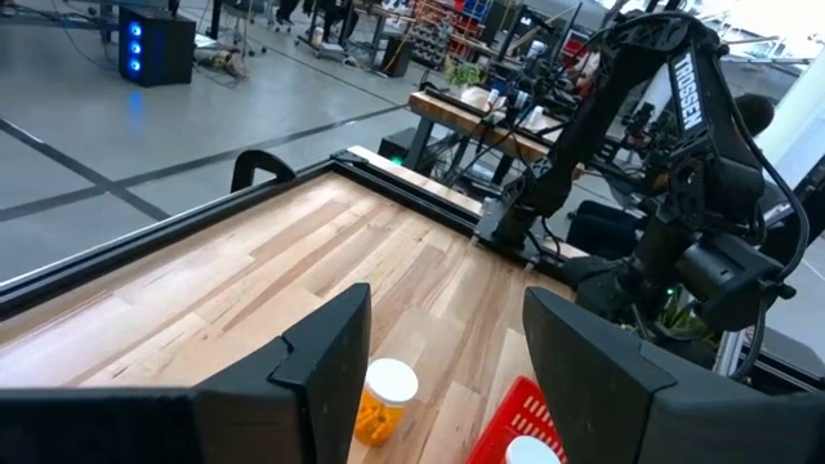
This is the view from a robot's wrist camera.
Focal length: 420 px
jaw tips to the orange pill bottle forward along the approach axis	18.7 cm
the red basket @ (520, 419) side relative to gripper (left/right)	right
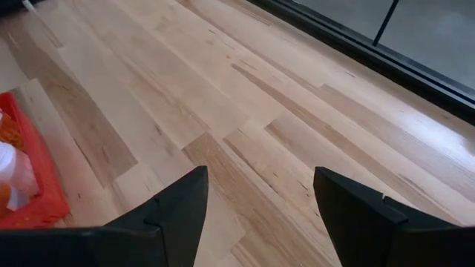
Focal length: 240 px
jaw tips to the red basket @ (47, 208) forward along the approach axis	7.2 cm
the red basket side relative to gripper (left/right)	left
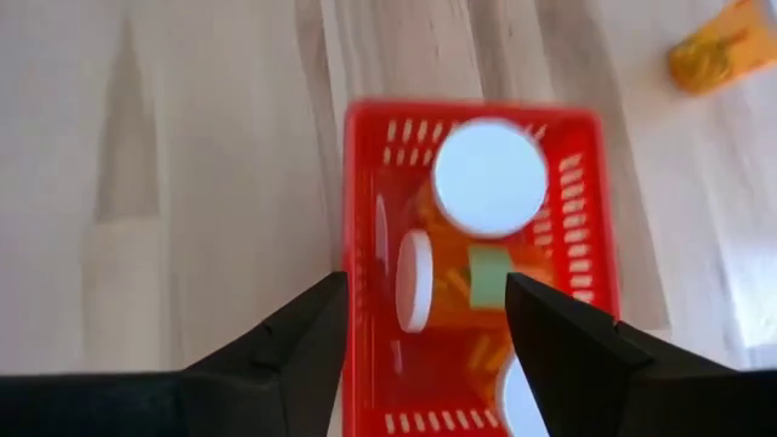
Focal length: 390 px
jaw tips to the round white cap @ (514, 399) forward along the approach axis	1.3 cm
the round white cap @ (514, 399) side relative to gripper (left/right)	right
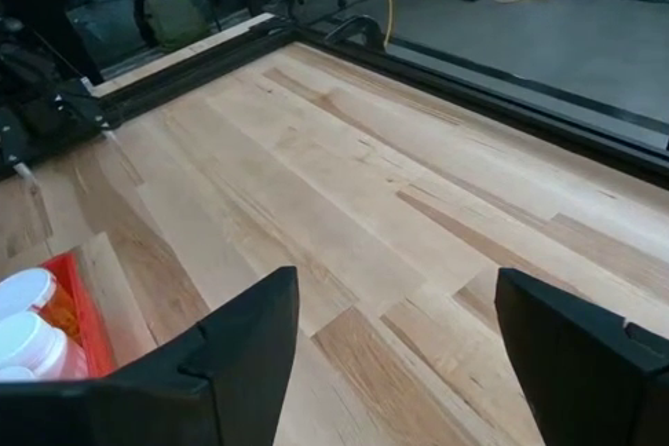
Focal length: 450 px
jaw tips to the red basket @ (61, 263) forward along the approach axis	19.2 cm
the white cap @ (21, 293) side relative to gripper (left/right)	left
